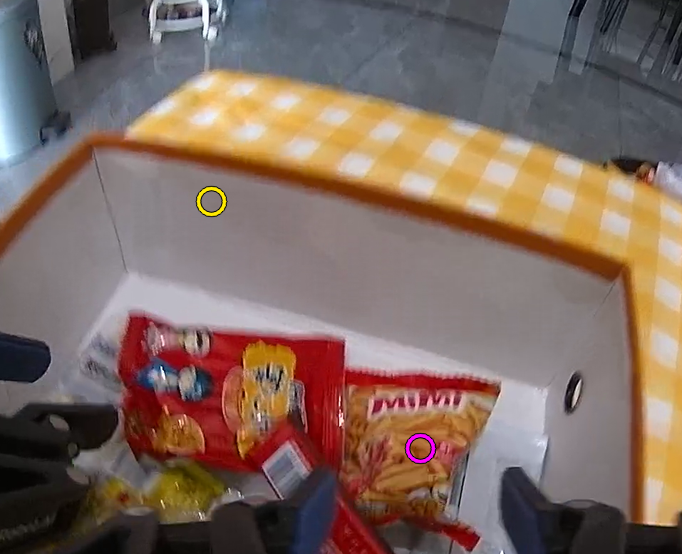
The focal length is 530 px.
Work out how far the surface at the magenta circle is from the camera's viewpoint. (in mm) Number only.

220

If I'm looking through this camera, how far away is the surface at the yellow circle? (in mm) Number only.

278

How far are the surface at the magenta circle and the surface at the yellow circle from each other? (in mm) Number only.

164

